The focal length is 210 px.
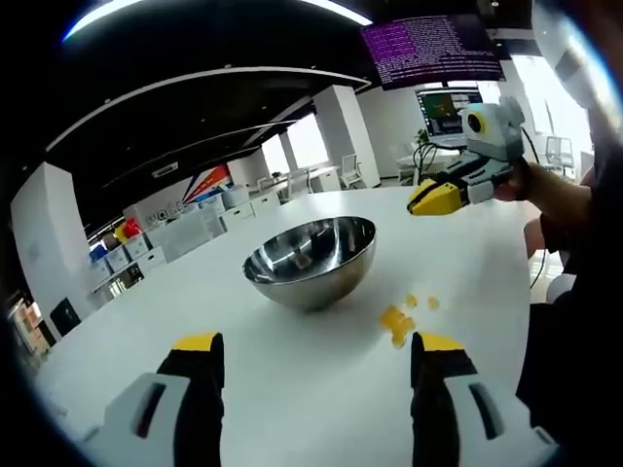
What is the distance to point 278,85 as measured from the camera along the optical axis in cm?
310.0

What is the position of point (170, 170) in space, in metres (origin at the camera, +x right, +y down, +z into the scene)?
(-4.396, -2.002, 4.751)

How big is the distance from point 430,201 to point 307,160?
577.2cm

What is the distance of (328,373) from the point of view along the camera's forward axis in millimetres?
185

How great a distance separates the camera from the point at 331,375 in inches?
7.17

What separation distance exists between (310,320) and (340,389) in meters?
0.123

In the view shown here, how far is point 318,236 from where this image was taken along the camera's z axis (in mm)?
362

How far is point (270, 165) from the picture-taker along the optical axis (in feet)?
20.758

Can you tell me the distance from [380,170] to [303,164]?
7.353 ft

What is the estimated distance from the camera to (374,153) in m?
4.601

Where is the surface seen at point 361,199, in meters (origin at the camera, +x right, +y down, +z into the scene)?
(0.181, -0.159, 0.842)

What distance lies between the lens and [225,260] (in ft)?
2.093

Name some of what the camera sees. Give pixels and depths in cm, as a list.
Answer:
- stainless steel bowl [311,260]: 34.6 cm
- white table [291,399]: 16.2 cm

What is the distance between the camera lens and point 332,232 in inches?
14.20

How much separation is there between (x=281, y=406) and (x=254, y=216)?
7.959 feet

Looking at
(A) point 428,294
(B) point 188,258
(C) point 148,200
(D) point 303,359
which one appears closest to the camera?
(D) point 303,359

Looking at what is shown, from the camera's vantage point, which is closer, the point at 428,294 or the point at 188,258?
the point at 428,294

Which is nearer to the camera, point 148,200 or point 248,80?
point 248,80
